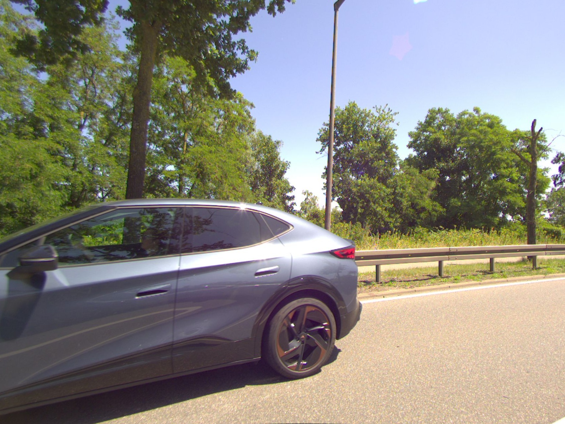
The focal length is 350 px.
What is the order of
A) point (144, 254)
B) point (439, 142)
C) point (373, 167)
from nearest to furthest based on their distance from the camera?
point (144, 254)
point (373, 167)
point (439, 142)

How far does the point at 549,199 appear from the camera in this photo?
3227 cm

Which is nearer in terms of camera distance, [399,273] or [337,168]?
[399,273]

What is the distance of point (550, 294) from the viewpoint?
6593mm

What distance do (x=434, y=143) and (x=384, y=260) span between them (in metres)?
29.7

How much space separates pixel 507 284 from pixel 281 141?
1018 inches

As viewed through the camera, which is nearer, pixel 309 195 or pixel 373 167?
pixel 373 167

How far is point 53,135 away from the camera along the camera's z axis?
15123mm

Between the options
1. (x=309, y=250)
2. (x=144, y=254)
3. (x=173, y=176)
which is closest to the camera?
(x=144, y=254)

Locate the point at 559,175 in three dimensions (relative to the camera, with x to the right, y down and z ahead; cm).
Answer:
(3446, -436, 4116)

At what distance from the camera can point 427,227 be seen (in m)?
26.7

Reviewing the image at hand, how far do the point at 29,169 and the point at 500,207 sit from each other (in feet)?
94.8

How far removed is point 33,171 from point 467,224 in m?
26.4

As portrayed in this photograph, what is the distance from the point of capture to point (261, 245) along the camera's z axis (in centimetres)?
345

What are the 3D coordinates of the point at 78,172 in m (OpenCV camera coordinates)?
(-8.52, -1.58, 15.21)

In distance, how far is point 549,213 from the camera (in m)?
34.0

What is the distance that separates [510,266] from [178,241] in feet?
33.6

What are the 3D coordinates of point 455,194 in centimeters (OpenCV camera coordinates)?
(1459, -144, 2849)

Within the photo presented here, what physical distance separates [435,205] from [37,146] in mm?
24026

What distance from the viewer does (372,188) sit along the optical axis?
21.9 metres

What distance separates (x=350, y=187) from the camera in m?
21.5

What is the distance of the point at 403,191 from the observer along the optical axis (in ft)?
80.0

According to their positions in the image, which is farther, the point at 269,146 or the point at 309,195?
the point at 309,195
